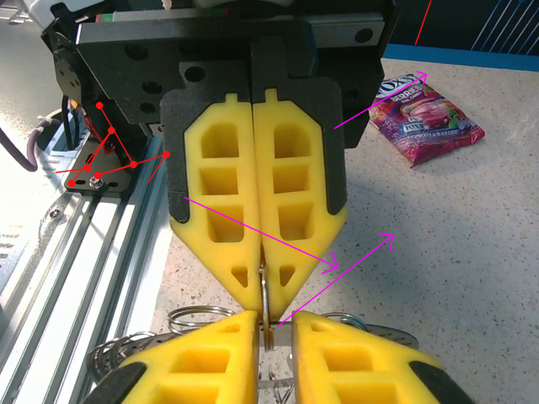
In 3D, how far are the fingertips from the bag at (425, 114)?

42.5 centimetres

